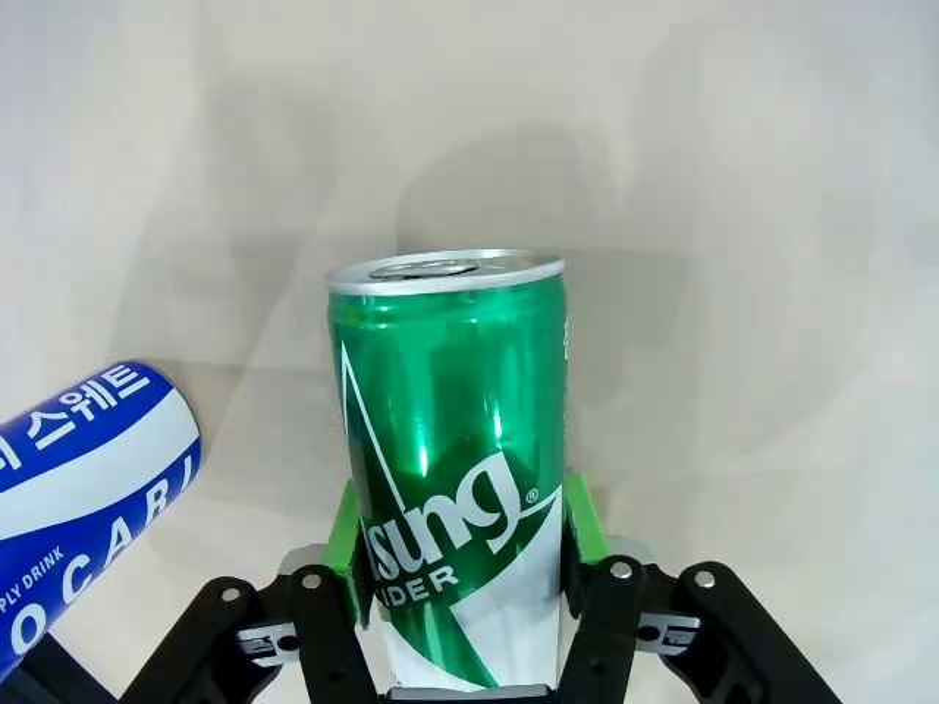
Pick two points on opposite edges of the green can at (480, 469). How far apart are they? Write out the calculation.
Actual size ≈ 4.6 cm
Edges: (353, 473), (564, 467)
Size in pixels = √((564 - 353)² + (473 - 467)²) = 211 px
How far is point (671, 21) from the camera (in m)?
0.112
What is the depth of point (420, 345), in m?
0.094
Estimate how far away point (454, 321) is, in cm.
9.3
